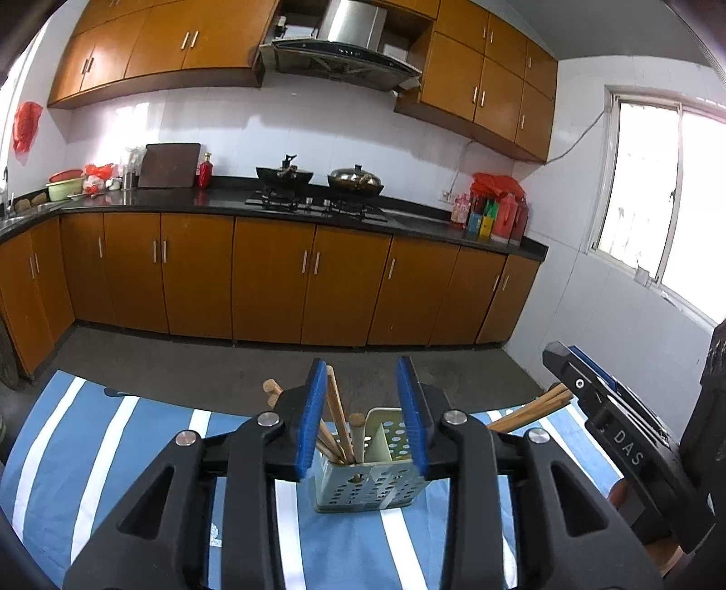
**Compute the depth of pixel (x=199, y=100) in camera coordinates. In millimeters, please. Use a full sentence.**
Along the camera's viewing axis, pixel (x=199, y=100) is 1203 mm out.

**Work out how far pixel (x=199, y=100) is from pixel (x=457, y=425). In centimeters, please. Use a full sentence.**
Taking depth into account, pixel (x=199, y=100) and pixel (x=457, y=425) are 196.8 cm apart.

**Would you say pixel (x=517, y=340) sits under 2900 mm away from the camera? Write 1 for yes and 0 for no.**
1

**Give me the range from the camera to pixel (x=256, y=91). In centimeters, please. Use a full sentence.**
Measured from the camera, pixel (x=256, y=91) is 128.8 cm away.

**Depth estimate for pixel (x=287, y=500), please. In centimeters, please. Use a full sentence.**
From the lens, pixel (x=287, y=500) is about 26.0 cm away.

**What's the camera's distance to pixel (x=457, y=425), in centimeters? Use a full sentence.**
The range from the camera to pixel (x=457, y=425) is 7.5 cm.

